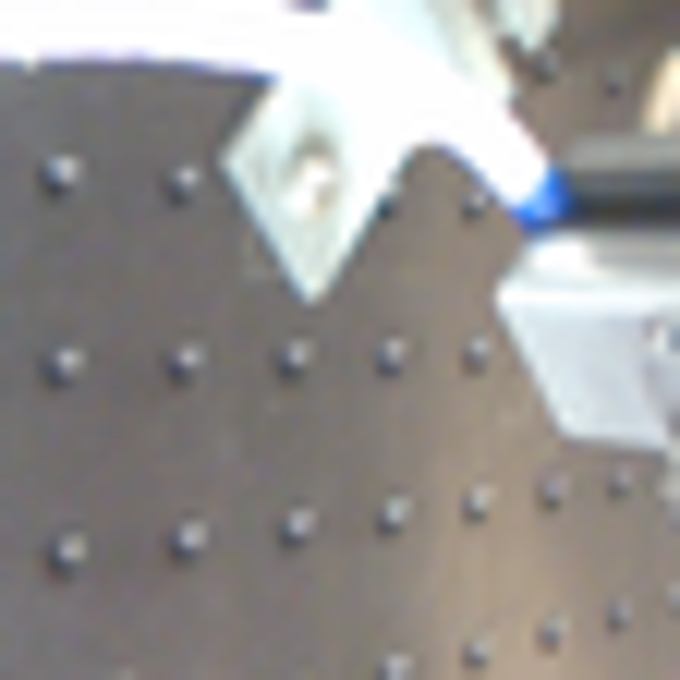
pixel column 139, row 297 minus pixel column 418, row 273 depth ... -4.2 centimetres
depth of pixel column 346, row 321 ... 26.1 centimetres
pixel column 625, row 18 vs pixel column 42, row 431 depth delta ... 10.0 centimetres
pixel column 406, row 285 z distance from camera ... 27.1 centimetres
